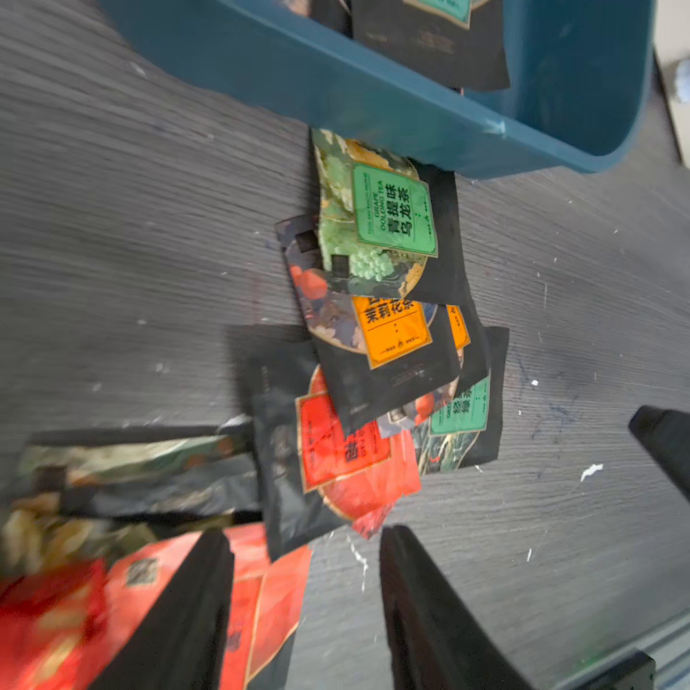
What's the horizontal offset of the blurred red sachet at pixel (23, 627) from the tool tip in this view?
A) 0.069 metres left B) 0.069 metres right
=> A)
